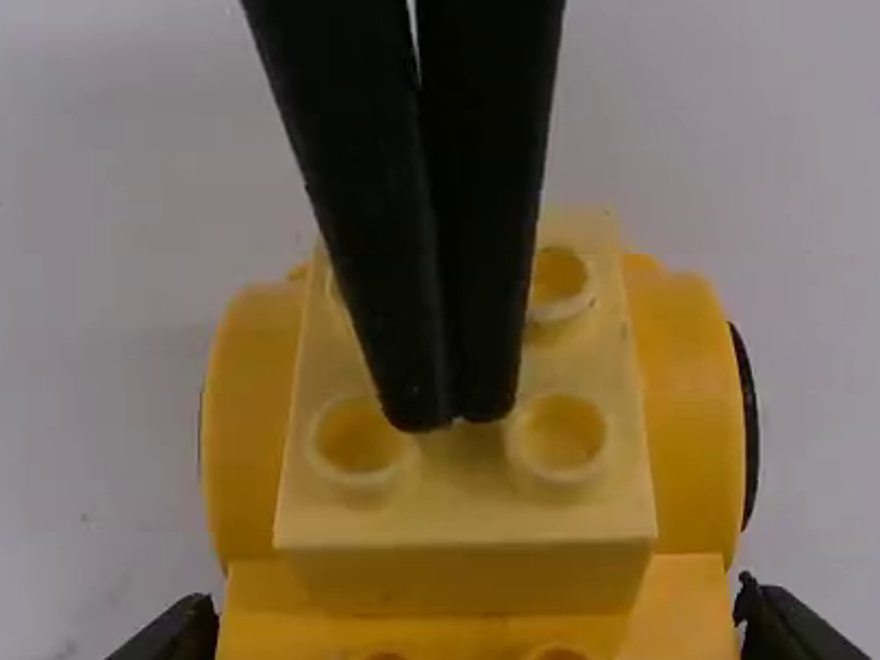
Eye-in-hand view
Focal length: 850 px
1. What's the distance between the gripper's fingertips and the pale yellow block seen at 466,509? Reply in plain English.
The straight-line distance between the gripper tips and the pale yellow block seen at 466,509 is 1.1 inches.
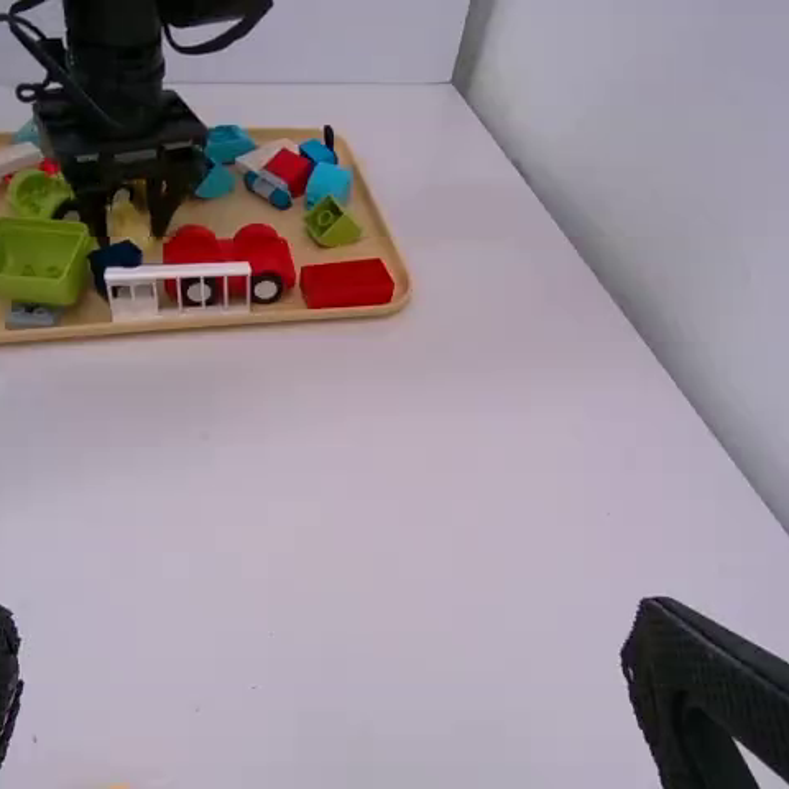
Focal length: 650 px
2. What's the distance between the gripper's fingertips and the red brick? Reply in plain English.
The straight-line distance between the gripper tips and the red brick is 15.7 inches.
